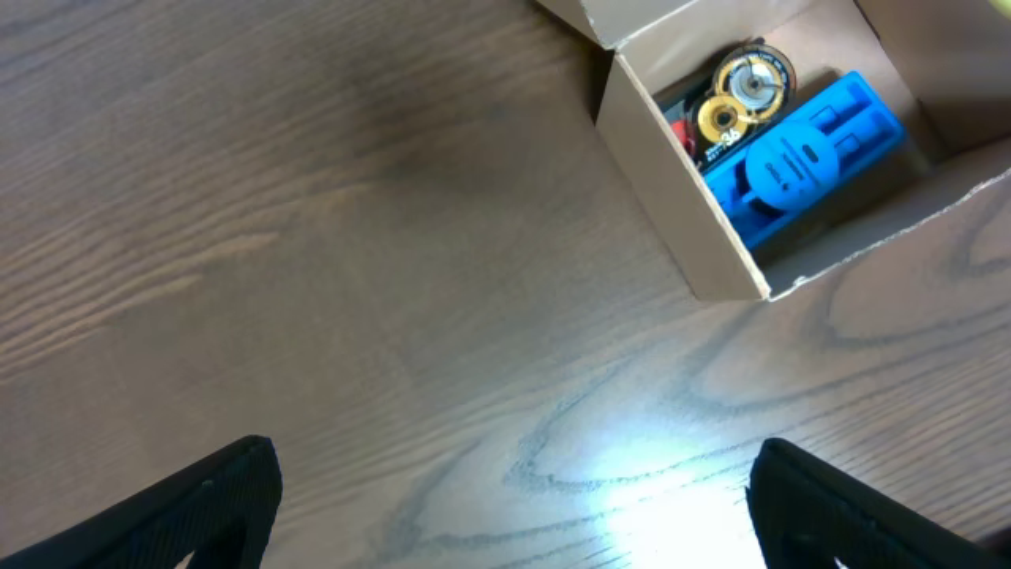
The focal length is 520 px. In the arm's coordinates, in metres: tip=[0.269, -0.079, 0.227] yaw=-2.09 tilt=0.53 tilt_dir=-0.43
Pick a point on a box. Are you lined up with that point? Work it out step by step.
Box: pixel (928, 46)
Spot straight below the gripper: (525, 365)
Gap right in the picture ≈ 0.235 m
Gap up in the picture ≈ 0.192 m
Picture right, in the arm's axes = (cos(yaw), sin(yaw)) = (cos(-2.09), sin(-2.09)) = (-0.496, -0.868)
Picture up, in the arm's axes = (-sin(yaw), cos(yaw)) = (0.868, -0.496)
Move = gap right × picture right + gap up × picture up = 0.235 × (-0.496, -0.868) + 0.192 × (0.868, -0.496) = (0.050, -0.299) m
Goal = tip + move = (0.269, -0.079) + (0.050, -0.299) = (0.319, -0.378) m
Distance to move = √(0.050² + (-0.299)²) = 0.303 m
Lined up (within 0.02 m)? 0.303 ≥ 0.02, so no
